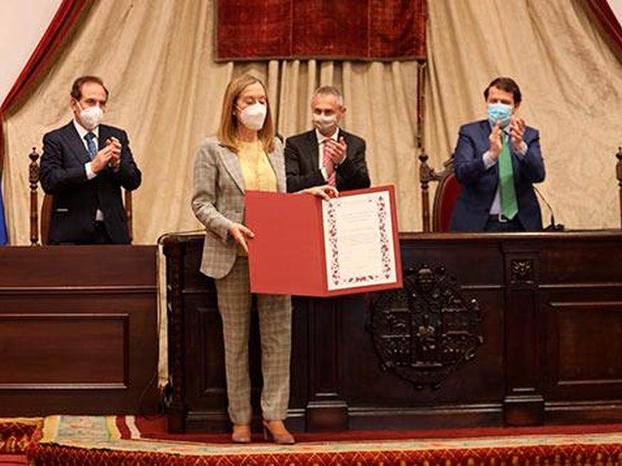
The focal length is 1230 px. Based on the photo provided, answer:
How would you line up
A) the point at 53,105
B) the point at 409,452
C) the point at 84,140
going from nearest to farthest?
the point at 409,452 < the point at 84,140 < the point at 53,105

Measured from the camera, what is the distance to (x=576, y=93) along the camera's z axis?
7.55 m

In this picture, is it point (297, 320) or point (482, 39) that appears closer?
point (297, 320)

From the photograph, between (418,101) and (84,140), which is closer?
(84,140)

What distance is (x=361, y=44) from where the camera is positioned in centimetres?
740

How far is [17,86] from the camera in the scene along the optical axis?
707 centimetres

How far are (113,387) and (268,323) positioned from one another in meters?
0.93

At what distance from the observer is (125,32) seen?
7.27 m

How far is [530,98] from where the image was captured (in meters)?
7.47

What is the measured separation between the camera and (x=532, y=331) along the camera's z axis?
16.8 feet

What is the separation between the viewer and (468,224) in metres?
5.50

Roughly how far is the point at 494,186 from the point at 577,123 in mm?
2250

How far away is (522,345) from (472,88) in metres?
2.62

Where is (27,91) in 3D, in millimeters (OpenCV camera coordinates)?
(-1649, -827, 7133)

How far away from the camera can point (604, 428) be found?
5.00 m

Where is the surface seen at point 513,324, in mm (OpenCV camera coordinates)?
(836, 376, 5106)

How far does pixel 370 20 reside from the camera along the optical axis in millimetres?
7425

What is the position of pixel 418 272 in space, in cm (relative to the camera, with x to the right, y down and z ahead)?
(44, 16, 505)

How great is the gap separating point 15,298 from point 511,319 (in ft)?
6.90

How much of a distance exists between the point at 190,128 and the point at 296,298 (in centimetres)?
254

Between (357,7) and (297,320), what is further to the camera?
(357,7)

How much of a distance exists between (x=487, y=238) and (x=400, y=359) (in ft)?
2.01

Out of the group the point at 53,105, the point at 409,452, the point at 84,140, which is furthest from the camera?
the point at 53,105
